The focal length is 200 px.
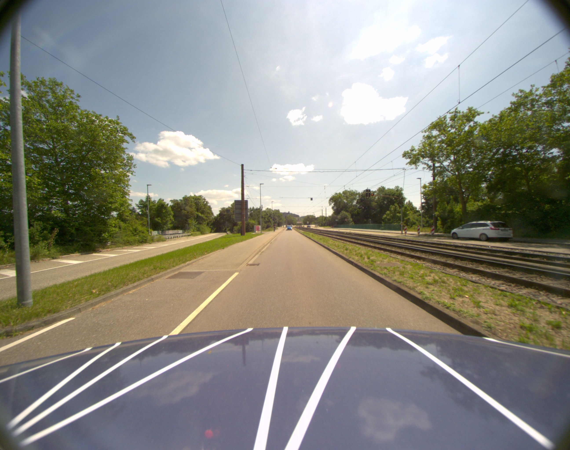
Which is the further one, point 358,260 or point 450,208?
point 450,208

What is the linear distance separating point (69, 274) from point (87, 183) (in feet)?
39.2

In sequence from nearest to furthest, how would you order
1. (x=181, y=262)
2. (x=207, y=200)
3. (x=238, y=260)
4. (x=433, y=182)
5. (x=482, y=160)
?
1. (x=181, y=262)
2. (x=238, y=260)
3. (x=482, y=160)
4. (x=433, y=182)
5. (x=207, y=200)

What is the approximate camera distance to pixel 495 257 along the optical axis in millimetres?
8070

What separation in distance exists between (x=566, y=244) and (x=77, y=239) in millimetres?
36432

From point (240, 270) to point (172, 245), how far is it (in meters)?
18.6

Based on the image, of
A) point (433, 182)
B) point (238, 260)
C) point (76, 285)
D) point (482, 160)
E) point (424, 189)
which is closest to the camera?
point (76, 285)

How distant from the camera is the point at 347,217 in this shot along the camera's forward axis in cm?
6674

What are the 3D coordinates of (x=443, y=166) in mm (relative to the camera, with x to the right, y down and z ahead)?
(19876, -7686, 25346)

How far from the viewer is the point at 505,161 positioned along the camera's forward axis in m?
19.5

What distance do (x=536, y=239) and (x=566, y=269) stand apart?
51.1 feet

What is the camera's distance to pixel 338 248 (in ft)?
37.8

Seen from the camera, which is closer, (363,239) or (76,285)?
(76,285)

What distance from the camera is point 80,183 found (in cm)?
1685

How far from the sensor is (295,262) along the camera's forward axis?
8.82 meters

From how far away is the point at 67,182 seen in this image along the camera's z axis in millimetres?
16526

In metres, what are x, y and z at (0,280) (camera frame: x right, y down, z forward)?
(-11.97, 2.22, 8.40)

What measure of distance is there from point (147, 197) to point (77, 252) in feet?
69.1

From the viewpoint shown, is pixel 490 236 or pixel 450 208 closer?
pixel 490 236

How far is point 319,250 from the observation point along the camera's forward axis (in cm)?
1228

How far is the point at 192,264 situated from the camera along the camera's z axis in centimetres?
831

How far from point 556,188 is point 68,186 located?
140ft

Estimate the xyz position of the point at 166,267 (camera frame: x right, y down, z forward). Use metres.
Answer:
(-4.54, 1.53, 7.57)
